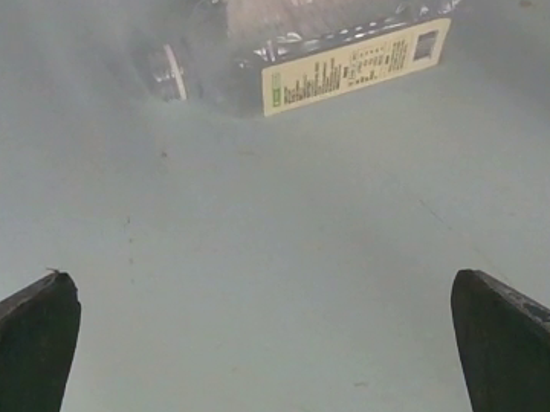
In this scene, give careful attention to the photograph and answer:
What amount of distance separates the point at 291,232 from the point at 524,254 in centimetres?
15.4

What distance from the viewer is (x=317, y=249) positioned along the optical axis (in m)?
0.437

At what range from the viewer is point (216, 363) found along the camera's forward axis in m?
0.400

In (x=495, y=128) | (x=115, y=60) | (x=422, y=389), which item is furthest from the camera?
(x=115, y=60)

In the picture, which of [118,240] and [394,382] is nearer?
[394,382]

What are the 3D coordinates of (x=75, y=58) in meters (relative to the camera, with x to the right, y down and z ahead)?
(-0.161, -0.119, 0.526)

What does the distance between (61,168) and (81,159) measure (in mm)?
15

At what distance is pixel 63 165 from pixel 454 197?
279mm

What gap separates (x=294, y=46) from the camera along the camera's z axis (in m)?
0.438

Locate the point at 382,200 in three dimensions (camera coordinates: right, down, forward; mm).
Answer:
(74, -4, 454)

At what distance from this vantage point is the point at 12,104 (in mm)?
505

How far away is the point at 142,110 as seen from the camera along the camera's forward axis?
49.8 centimetres

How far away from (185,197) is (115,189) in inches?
2.00

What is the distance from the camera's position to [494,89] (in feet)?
1.640

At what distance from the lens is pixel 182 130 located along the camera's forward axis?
0.487 meters

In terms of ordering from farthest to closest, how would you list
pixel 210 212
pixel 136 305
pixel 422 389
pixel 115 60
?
pixel 115 60, pixel 210 212, pixel 136 305, pixel 422 389

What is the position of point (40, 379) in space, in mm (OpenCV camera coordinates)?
(-46, 34, 127)

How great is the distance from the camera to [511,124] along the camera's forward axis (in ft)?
1.586

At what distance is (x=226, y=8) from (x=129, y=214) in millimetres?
160

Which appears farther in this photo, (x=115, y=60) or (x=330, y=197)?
(x=115, y=60)

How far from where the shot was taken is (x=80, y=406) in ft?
1.274

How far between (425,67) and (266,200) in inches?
6.36

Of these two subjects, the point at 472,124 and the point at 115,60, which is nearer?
the point at 472,124
